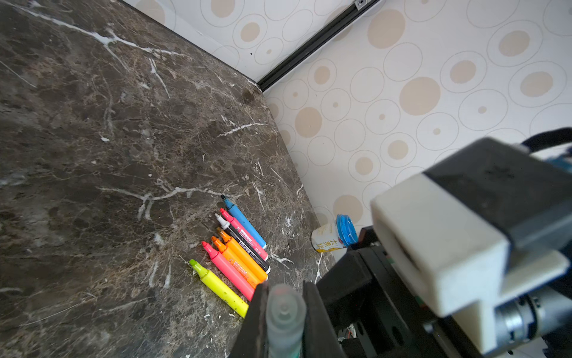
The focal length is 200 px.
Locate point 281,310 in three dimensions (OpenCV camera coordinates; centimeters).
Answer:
(-0.1, 4.5, 7.3)

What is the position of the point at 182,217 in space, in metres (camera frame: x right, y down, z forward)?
(-0.136, 0.048, 0.268)

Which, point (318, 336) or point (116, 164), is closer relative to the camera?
point (318, 336)

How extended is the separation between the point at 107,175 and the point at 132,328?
14.3cm

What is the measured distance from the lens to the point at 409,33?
23.69 inches

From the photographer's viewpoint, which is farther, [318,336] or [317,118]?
[317,118]

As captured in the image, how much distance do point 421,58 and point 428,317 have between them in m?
0.722

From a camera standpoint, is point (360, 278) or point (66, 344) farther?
point (66, 344)

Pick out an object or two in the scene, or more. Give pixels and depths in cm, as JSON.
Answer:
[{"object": "jar", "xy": [336, 237], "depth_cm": 53.9}]

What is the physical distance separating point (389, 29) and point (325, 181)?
0.493m

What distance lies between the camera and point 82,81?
22.9cm

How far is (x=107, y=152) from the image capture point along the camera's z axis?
0.730 ft

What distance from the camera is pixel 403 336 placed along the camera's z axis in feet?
0.328

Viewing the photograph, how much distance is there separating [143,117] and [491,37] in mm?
836

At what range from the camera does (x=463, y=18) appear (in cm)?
55.0

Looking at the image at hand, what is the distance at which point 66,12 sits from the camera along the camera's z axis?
0.802 feet

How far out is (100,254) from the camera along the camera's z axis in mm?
184

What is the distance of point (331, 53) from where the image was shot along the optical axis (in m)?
0.694
